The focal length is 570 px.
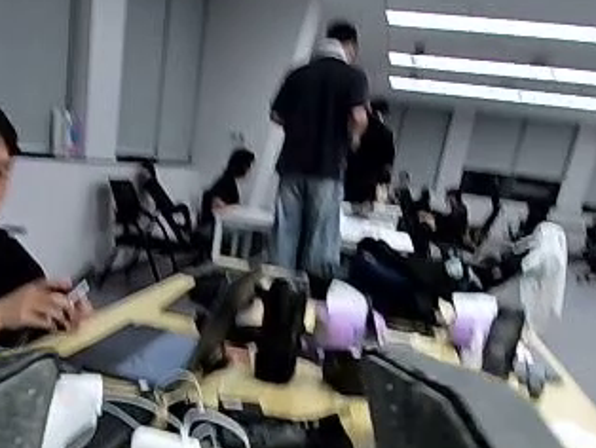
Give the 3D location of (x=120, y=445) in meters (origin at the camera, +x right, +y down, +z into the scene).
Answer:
(-0.239, 0.298, 0.724)

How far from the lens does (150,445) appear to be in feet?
1.927

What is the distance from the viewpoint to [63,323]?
1093 millimetres

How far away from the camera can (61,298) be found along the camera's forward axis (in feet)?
3.342

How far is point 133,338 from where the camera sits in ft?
3.817

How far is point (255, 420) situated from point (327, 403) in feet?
0.779

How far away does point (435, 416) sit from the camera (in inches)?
2.90

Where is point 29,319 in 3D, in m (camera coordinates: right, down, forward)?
(-0.482, 0.167, 0.970)

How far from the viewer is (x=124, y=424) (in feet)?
2.502

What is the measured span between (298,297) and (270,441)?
1.192ft

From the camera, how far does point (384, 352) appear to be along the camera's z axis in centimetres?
9.5

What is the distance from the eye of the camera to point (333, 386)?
3.765 feet

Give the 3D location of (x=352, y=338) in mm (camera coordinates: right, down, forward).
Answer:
(107, 227, 1142)

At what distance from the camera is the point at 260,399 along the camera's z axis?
1.017 metres
